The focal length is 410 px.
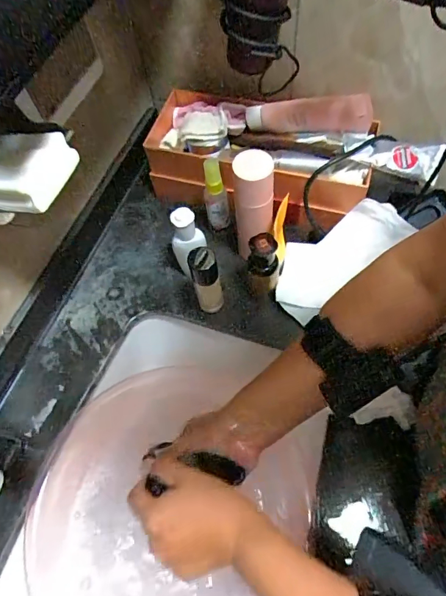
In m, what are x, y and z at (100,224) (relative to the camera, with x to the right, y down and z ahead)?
(-0.193, -0.117, 0.650)

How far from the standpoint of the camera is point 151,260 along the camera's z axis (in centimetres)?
61.4

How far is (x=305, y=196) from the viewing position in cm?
55.4

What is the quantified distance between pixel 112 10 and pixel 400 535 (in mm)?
601

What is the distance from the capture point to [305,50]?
1.684ft

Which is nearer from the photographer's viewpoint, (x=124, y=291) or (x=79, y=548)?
(x=79, y=548)

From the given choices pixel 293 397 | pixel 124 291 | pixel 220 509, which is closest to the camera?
pixel 220 509

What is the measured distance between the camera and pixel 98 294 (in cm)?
59.5

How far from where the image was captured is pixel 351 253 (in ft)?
1.844

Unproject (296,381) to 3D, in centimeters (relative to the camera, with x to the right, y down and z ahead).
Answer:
(7.2, 8.1, 39.7)

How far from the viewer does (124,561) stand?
48.4cm

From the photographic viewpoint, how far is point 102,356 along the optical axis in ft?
1.829

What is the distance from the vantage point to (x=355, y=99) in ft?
1.720

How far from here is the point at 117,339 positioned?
0.564m

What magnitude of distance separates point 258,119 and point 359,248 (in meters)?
0.239

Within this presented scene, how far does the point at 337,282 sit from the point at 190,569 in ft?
1.274

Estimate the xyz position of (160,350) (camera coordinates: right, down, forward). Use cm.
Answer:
(-8.5, 7.1, 56.2)

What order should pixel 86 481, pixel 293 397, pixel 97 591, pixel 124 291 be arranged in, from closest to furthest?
pixel 293 397 < pixel 97 591 < pixel 86 481 < pixel 124 291

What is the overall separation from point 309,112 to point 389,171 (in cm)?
13.5

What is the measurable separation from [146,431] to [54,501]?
0.435 ft

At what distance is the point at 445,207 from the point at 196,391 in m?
0.463

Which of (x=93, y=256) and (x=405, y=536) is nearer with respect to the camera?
(x=405, y=536)

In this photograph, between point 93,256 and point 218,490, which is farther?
point 93,256
